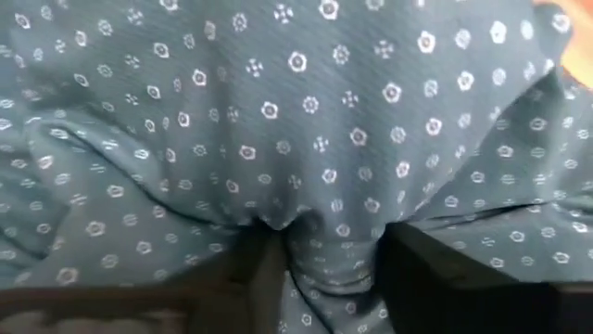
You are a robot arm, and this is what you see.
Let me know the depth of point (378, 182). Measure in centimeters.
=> Depth: 7.9 centimeters.
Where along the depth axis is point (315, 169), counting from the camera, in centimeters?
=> The depth is 7.9 centimeters.
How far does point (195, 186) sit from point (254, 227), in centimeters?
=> It comes to 2.2 centimeters.
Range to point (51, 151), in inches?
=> Depth: 3.5 inches.
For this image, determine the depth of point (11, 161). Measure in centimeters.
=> The depth is 9.4 centimeters.
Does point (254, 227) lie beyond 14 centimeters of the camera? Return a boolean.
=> False
